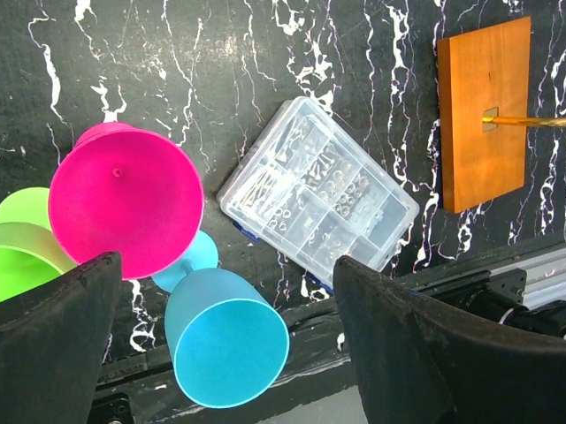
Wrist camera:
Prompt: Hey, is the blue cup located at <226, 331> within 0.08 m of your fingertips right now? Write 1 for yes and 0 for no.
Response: 0

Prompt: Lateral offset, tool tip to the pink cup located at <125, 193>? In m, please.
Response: left 0.079 m

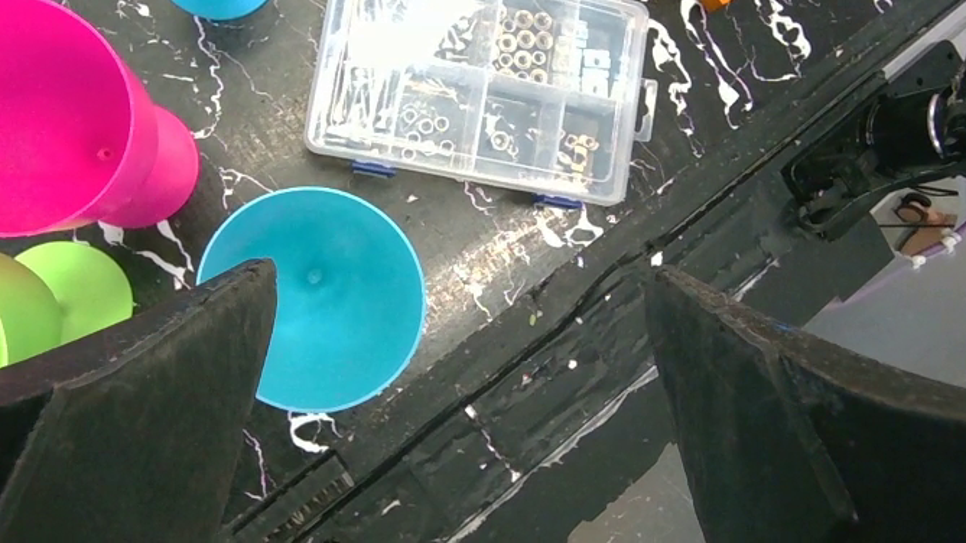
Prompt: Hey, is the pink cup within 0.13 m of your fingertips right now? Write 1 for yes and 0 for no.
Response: 0

